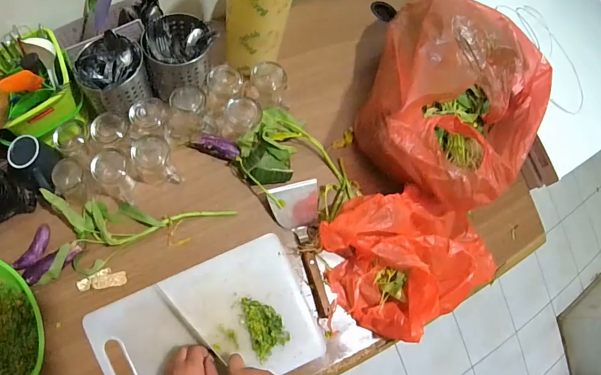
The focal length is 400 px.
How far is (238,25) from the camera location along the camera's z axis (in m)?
0.616

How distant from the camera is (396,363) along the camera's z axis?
135.5 centimetres

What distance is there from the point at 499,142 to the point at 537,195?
4.337 ft

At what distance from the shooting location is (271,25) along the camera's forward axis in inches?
24.14

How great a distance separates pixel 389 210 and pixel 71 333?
0.563m

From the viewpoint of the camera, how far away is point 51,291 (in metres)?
0.567

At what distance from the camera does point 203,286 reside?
2.076 feet

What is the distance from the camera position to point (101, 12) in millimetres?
516

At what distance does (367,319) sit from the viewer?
0.664m

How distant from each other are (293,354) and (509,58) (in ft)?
2.233

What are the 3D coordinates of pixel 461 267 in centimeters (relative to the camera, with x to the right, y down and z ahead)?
(27.5, 12.0, 62.7)

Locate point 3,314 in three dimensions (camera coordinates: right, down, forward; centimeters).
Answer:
(-50.6, 20.0, 51.9)

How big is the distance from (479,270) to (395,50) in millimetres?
413

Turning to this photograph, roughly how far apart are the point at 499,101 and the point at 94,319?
2.715 feet

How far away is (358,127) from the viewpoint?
754 millimetres

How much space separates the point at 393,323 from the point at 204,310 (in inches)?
12.54

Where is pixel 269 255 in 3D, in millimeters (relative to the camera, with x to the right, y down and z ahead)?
(-51, 115, 665)

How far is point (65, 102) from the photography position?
0.570 metres
